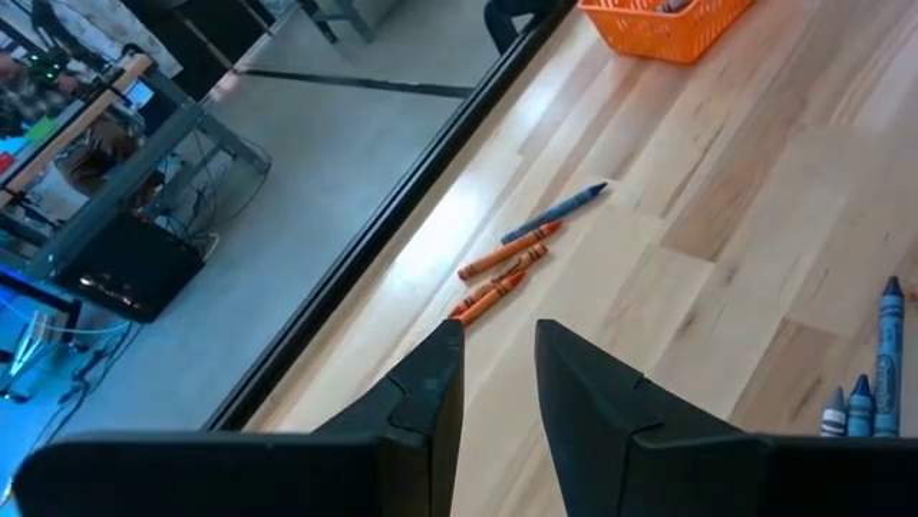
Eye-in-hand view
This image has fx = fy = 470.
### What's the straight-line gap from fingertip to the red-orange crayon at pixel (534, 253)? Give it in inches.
~9.6 in.

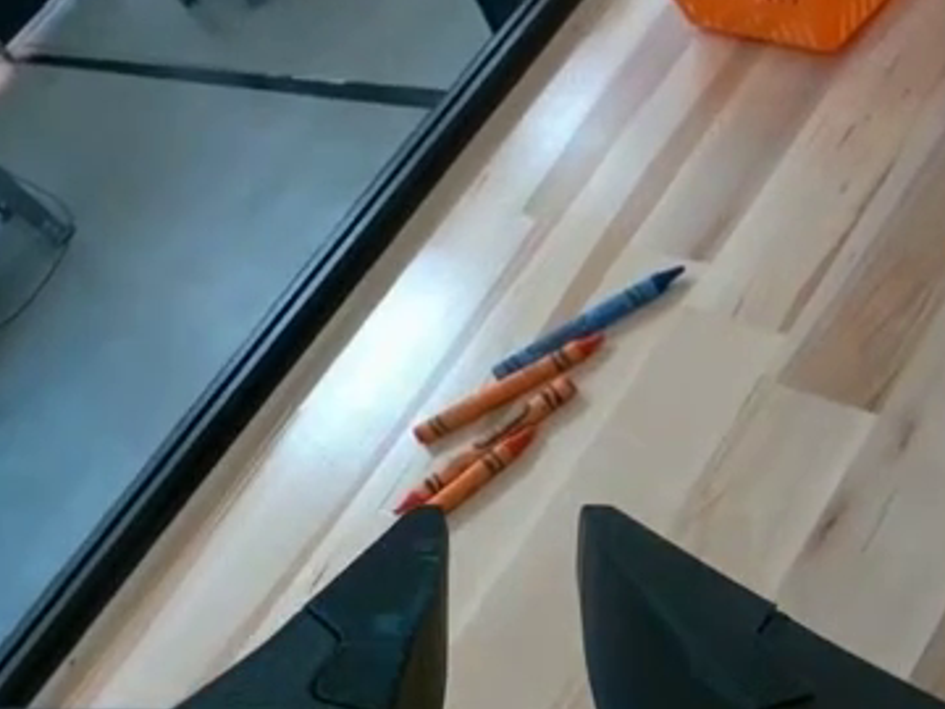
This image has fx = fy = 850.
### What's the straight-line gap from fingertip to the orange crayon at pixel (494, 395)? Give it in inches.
~10.2 in.

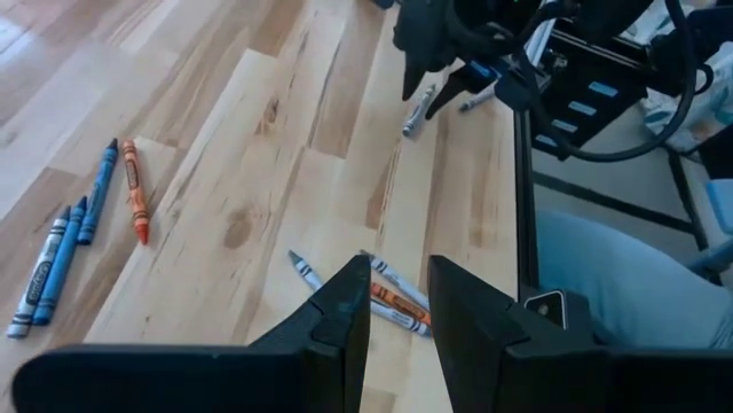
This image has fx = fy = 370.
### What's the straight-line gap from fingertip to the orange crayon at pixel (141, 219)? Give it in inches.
~9.7 in.

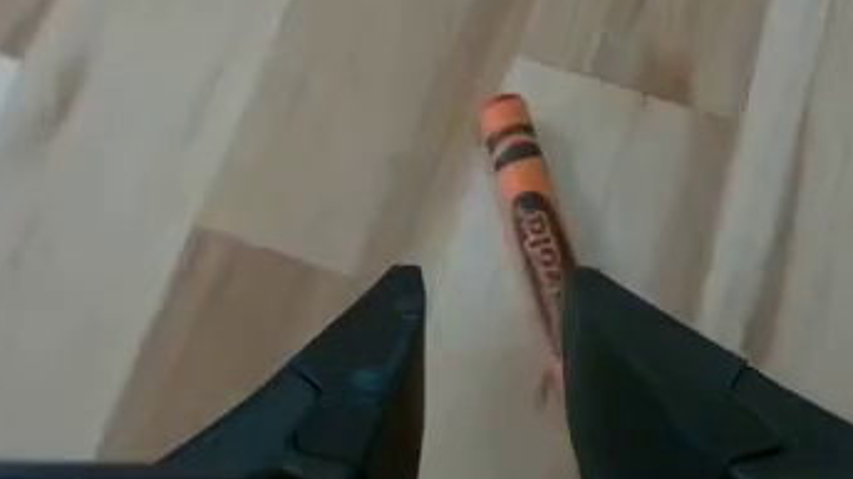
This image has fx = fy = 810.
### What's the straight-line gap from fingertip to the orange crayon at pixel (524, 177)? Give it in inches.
~1.3 in.

